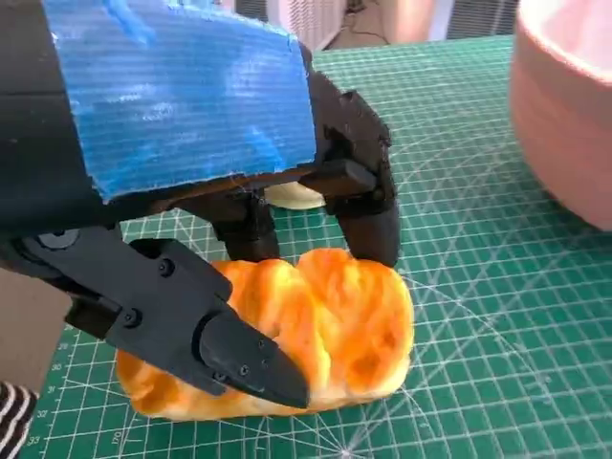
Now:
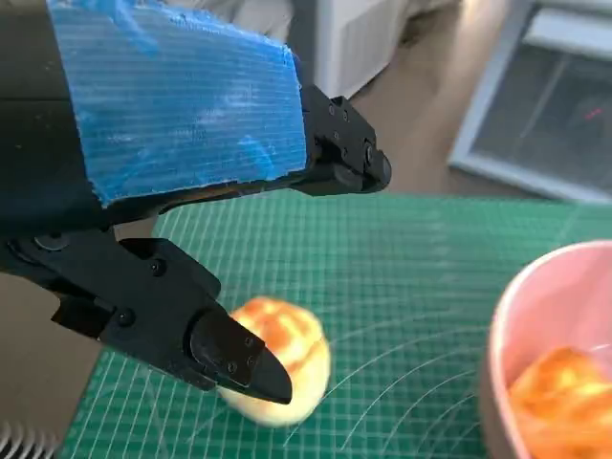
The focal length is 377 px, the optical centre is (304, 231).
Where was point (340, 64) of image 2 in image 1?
[292, 32]
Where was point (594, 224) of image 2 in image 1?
hidden
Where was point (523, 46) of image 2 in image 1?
out of view
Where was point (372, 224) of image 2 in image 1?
[362, 68]
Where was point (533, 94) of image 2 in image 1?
[482, 25]
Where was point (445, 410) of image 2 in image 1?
[474, 178]
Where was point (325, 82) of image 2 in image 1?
hidden
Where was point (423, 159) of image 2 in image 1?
hidden
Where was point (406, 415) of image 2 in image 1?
[438, 187]
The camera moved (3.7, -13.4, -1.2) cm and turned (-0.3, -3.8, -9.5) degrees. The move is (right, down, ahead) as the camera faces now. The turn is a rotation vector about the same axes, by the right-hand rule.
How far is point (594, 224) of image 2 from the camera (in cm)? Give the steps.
In image 1: hidden, so can't triangulate
Depth ≈ 35.7 cm
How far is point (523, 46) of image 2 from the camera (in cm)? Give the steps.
In image 1: out of view, so can't triangulate
Depth ≈ 108.5 cm
